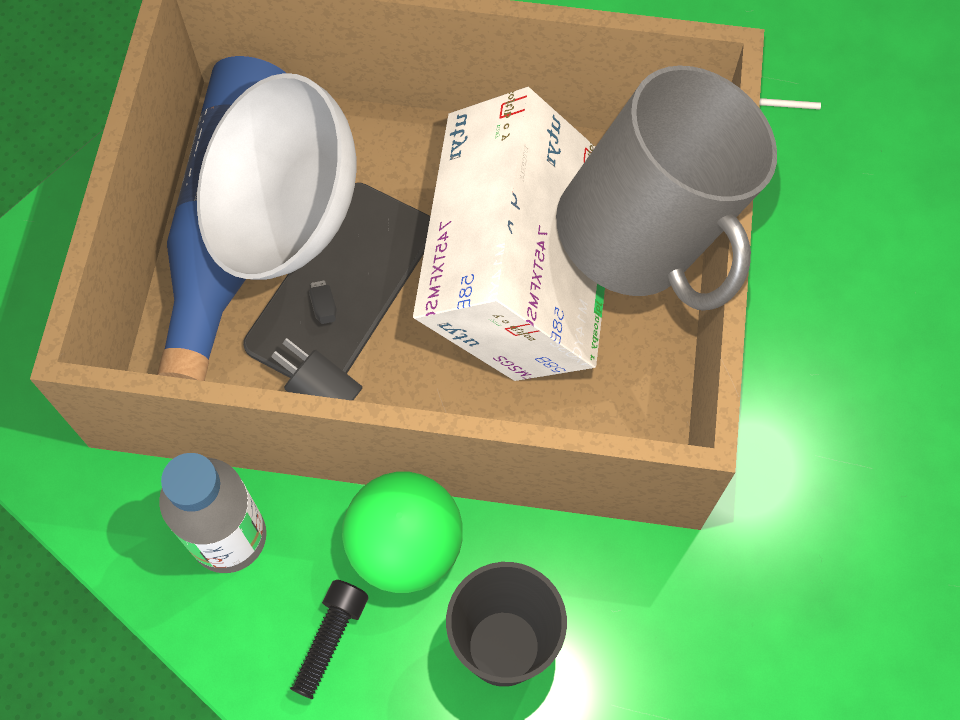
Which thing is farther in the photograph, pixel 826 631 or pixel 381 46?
pixel 381 46

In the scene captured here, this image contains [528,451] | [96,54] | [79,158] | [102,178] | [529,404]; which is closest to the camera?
[528,451]

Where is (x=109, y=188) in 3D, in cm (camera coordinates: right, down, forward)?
(-22.5, -10.4, 77.7)

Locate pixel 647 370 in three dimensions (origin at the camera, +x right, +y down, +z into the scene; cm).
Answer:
(11.2, 0.7, 85.5)

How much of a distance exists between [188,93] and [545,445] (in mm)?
393

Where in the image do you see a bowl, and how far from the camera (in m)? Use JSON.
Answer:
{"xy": [276, 178], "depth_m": 0.834}

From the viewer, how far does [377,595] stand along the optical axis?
79.9 cm

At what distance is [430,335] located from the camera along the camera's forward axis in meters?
0.864

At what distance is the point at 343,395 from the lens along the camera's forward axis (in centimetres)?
81.3

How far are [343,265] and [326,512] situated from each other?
17.2 centimetres

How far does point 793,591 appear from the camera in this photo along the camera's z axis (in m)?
0.800

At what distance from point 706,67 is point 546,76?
0.358ft

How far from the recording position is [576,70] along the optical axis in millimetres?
867

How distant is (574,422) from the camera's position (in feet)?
2.757

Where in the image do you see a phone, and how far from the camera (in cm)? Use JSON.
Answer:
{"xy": [353, 278], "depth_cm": 87.2}

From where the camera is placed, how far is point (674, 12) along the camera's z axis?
971mm

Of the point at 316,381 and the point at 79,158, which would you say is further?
the point at 79,158

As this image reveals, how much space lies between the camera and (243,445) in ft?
2.576

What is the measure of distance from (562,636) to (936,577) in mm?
260
